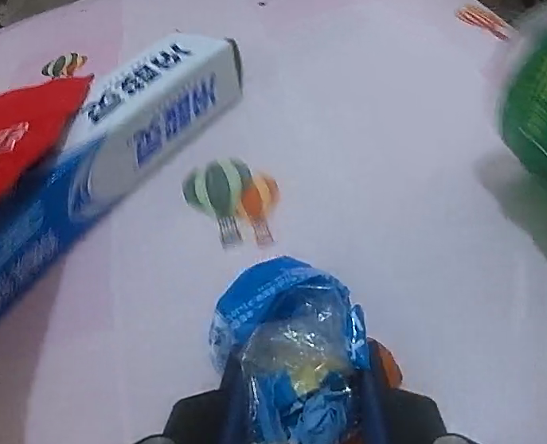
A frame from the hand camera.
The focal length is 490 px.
If I'm looking through this camera, how far away is the crumpled blue wrapper, in mm? Leave out the unit. If something is missing from the image, reply "unknown". -> 104
Can you see the pink balloon-print worktop? -> yes
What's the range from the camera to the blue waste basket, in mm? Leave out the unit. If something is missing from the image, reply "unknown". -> unknown
